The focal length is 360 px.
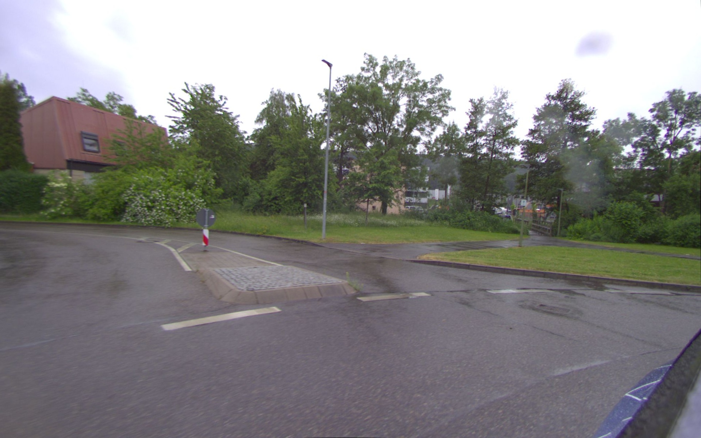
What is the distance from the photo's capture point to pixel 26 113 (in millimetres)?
25778

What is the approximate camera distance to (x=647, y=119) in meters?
38.1

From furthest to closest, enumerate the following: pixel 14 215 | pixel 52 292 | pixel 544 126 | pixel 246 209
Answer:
pixel 544 126, pixel 246 209, pixel 14 215, pixel 52 292

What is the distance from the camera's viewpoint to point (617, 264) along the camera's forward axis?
38.7 feet

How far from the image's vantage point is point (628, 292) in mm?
7809

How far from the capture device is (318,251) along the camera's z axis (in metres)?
13.3

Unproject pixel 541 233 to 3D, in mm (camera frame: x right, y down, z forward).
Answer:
(17666, 1638, 32619)

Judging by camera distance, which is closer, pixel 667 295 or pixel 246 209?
pixel 667 295

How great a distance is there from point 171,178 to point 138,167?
3.99 metres

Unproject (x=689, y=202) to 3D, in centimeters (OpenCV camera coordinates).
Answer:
(2826, -102, 2983)

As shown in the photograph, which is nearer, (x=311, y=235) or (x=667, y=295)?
(x=667, y=295)

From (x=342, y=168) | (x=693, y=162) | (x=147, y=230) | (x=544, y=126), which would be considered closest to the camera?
(x=147, y=230)

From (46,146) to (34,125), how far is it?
186 centimetres

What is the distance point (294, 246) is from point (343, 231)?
264 inches

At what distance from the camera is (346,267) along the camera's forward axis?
380 inches

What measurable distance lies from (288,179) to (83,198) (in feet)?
38.5

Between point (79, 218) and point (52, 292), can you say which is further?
point (79, 218)

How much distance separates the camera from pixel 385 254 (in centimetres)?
1345

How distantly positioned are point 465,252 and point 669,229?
23656 millimetres

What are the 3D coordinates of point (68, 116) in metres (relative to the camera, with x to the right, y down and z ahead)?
(-19.70, -6.73, 25.78)

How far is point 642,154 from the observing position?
3859 cm

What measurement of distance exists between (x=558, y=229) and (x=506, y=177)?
7.14 m

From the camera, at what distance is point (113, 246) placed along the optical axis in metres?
11.7
